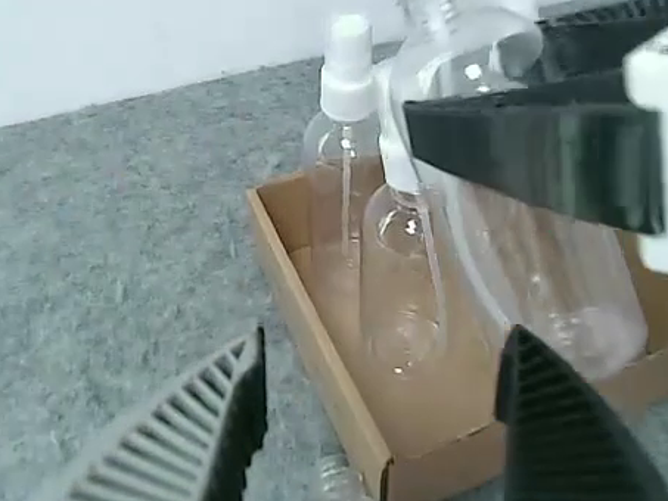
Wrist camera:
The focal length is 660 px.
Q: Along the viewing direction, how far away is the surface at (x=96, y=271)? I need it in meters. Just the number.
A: 0.426
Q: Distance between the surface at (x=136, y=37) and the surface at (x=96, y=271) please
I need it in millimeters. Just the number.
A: 219
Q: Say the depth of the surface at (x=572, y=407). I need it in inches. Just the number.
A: 4.1
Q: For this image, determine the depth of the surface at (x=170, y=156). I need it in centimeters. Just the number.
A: 49.8
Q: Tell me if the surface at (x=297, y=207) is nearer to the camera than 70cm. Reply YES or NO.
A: YES
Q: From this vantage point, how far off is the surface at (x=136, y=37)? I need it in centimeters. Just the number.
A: 54.0
